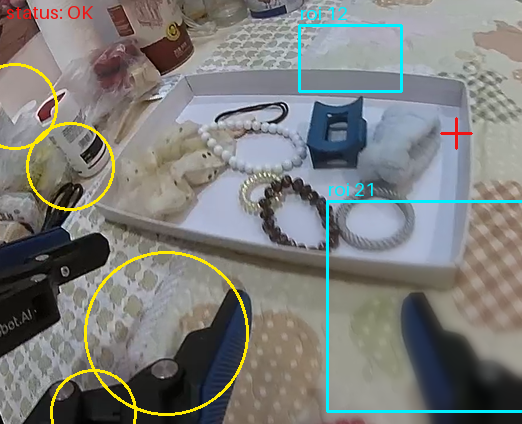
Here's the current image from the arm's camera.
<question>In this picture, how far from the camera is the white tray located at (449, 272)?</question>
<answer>The white tray located at (449, 272) sits about 7.9 in away.</answer>
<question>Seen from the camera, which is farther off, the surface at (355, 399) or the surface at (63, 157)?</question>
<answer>The surface at (63, 157) is the farther one.</answer>
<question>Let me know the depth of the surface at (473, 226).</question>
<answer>Approximately 9.5 in.</answer>
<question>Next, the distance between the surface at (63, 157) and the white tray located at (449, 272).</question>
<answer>About 17.2 in apart.</answer>
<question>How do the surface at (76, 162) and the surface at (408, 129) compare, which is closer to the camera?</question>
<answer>The nearer one is the surface at (408, 129).</answer>
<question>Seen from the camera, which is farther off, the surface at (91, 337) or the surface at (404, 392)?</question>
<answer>Farther: the surface at (91, 337)</answer>
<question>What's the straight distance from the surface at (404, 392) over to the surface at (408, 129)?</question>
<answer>It comes to 7.6 in.</answer>
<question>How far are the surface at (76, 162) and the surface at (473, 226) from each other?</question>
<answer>Just about 17.0 in.</answer>
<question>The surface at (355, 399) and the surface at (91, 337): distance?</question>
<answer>8.9 in</answer>
